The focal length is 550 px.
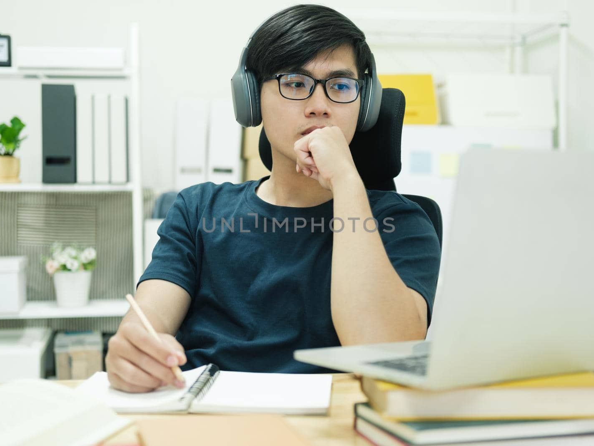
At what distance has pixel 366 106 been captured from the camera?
3.43 ft

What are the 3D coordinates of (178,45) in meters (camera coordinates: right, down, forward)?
(-0.53, -0.79, 2.46)

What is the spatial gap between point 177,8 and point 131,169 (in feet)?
2.92

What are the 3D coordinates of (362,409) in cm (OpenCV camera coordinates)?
(6, 18, 52)

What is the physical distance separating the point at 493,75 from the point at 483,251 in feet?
7.18

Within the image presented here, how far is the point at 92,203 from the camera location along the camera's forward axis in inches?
84.2

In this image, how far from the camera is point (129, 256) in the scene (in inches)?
86.1

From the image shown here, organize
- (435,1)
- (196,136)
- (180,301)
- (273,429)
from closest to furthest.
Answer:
(273,429), (180,301), (196,136), (435,1)

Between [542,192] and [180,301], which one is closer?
[542,192]

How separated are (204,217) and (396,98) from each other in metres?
0.45

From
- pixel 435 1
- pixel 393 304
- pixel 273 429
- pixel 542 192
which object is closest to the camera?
pixel 542 192

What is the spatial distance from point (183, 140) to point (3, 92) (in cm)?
75

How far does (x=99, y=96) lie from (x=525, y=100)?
174 cm

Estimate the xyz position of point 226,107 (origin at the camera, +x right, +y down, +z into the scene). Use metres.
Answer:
(-0.29, -0.47, 2.25)

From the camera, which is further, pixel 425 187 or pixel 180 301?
pixel 425 187

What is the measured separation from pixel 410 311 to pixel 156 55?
2.01 metres

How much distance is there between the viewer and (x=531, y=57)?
2742mm

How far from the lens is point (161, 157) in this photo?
2.47 m

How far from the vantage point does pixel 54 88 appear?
1803 mm

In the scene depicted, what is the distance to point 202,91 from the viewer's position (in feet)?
8.13

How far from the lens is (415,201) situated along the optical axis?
1.17 metres

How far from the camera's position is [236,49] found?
2504 millimetres

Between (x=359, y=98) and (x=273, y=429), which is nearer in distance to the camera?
(x=273, y=429)
